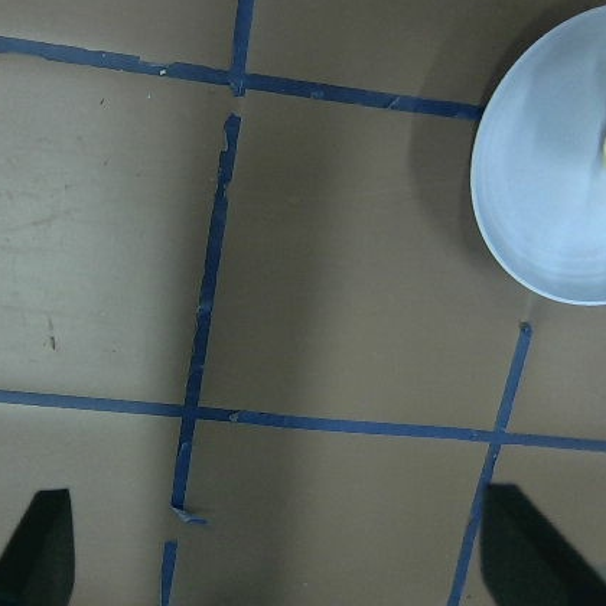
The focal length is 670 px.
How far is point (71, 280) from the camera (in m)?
0.458
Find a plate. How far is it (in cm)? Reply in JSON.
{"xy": [582, 237], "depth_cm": 47.6}
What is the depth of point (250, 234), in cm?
46.0
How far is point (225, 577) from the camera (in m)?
0.537
